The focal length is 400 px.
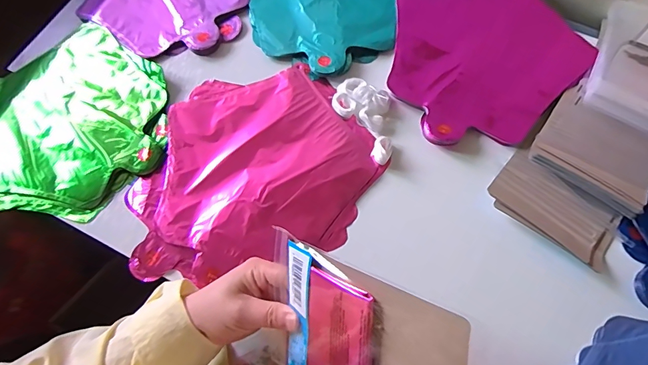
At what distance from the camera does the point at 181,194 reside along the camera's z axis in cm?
44.1

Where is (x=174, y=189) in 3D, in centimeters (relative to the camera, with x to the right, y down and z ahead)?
(-16.5, 0.8, 44.4)

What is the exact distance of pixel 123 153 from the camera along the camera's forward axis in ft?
1.51

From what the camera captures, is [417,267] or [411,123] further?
[411,123]

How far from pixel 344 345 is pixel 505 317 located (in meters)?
0.20

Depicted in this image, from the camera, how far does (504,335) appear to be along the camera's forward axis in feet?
1.26

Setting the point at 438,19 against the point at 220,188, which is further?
the point at 438,19

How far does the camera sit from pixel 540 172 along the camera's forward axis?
426 millimetres

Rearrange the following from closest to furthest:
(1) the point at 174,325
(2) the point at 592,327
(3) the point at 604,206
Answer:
(1) the point at 174,325
(2) the point at 592,327
(3) the point at 604,206

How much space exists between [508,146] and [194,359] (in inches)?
15.34

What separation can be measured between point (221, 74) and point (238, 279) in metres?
0.28

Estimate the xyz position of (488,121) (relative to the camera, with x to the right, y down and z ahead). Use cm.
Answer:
(18.5, -6.9, 45.4)

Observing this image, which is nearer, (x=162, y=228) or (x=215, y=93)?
(x=162, y=228)

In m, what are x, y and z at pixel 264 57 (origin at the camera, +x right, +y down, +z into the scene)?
(-0.075, -0.157, 0.507)

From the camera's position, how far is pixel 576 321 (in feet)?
1.24

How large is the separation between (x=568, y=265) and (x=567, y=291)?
25 mm

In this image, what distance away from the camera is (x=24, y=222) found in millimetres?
912

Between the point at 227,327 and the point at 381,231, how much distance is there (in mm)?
184

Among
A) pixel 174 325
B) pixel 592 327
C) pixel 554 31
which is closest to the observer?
pixel 174 325

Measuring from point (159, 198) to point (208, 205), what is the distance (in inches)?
2.22

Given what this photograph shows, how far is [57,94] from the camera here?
516 mm

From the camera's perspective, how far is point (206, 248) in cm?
41.6

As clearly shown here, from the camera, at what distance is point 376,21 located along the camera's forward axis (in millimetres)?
512
